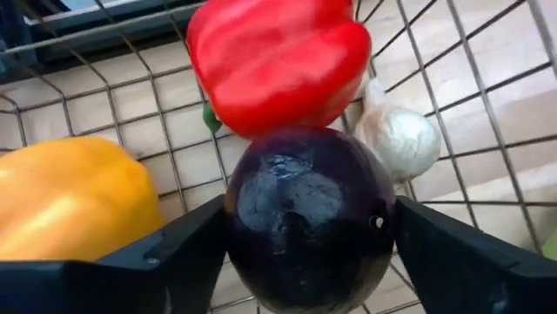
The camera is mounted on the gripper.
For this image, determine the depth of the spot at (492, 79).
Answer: 20.6 centimetres.
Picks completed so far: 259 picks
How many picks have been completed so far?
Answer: 259 picks
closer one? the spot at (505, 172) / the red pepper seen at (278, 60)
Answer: The red pepper seen at (278, 60).
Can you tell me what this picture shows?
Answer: A gripper is around a round, dark, glossy item, with red and yellow vegetables and a white bulb nearby on a wire grid.
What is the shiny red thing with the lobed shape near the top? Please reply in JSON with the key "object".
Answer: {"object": "red bell pepper"}
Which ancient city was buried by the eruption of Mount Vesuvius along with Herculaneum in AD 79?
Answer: Pompeii
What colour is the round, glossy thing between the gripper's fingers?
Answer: Dark purple
